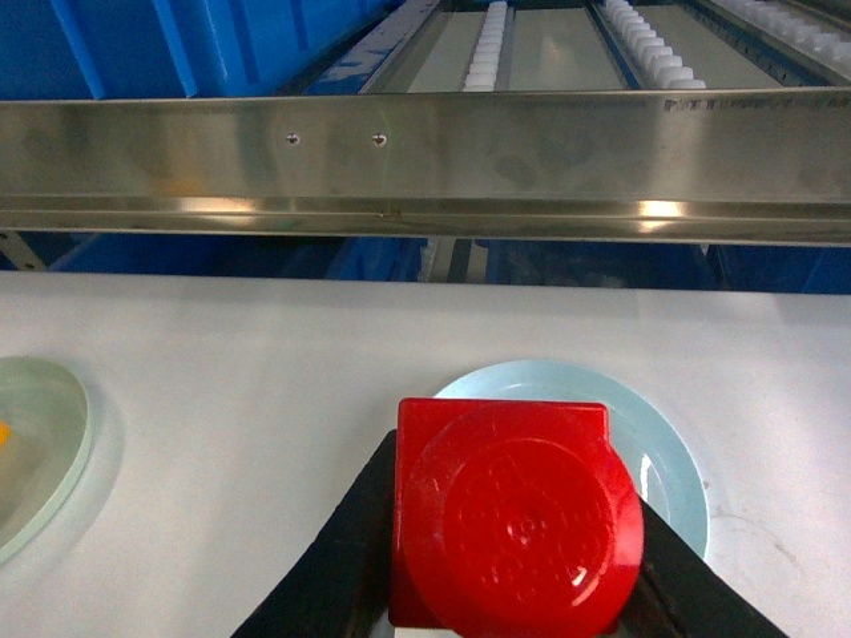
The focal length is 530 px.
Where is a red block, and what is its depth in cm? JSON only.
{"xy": [519, 525], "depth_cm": 6.3}
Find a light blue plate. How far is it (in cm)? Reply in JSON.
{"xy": [660, 464], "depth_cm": 32.9}
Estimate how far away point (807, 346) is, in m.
0.393
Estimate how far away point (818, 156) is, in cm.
30.1
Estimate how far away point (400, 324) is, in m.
0.430
